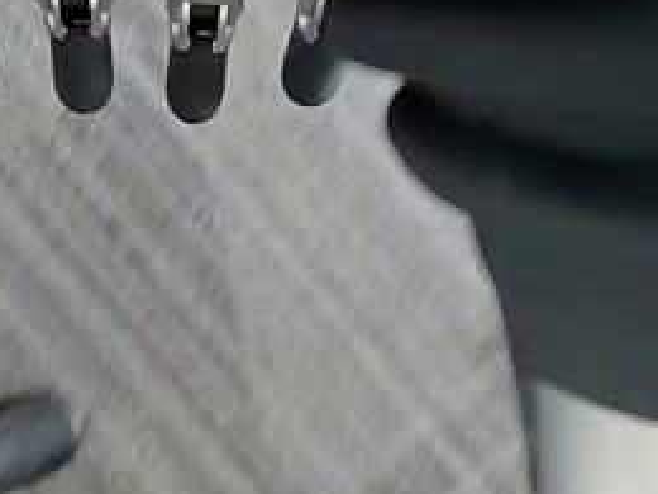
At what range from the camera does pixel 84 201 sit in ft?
1.938

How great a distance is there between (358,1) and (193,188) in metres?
0.548

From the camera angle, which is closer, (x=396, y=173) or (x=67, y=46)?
(x=67, y=46)

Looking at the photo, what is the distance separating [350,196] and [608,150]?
575 mm

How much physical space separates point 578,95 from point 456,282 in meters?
0.620

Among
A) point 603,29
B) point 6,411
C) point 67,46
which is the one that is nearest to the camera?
point 603,29

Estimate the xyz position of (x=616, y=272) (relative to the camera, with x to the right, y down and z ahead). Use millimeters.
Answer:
(30, 3, 91)

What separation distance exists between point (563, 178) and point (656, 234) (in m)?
0.012

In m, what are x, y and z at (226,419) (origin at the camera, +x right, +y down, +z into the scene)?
(-0.084, 0.139, 0.636)

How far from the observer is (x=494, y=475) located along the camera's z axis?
0.704 metres

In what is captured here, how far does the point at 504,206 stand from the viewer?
87mm

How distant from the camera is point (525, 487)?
0.715 meters

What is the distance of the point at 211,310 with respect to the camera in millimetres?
626

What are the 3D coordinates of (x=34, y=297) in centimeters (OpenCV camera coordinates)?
(-22.7, 3.9, 58.6)

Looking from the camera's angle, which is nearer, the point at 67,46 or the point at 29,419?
the point at 67,46

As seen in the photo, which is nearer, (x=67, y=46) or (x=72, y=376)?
(x=67, y=46)

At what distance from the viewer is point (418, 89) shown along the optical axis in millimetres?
82

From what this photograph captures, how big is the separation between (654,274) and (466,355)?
2.003 ft

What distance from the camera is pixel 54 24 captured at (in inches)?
6.78

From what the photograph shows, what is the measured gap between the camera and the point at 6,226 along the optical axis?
1.887 feet

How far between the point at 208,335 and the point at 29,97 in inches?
9.13

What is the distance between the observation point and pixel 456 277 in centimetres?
68.2

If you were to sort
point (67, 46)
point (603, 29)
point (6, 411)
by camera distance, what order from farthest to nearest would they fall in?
point (6, 411) > point (67, 46) > point (603, 29)
